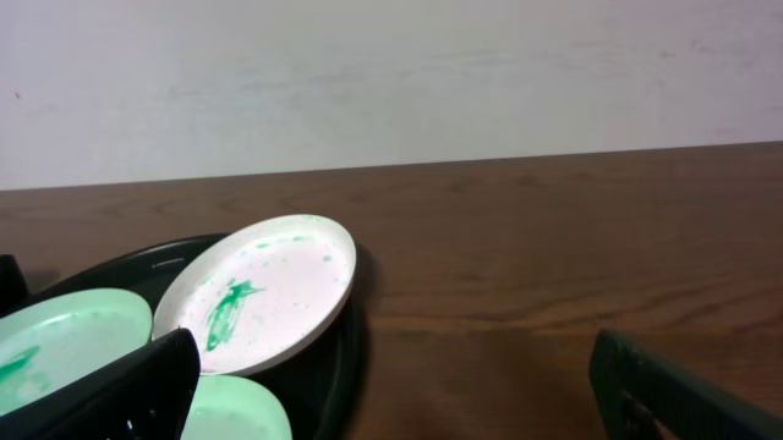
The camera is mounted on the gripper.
[request] How far should the hand move laterally to line up with the plate @ [71, 334]? A rough figure will do.
[reply] Left: 28 centimeters.
[request] Give the sideways, vertical and forward/back distances from the fingertips to the black tray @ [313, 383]. A rough figure will do.
[reply] Left: 5 centimeters, down: 16 centimeters, forward: 14 centimeters.
[request] Compute the distance along the gripper's forward axis from the finger tips to the plate @ [71, 334]. A rough figure will do.
[reply] About 20 centimeters.
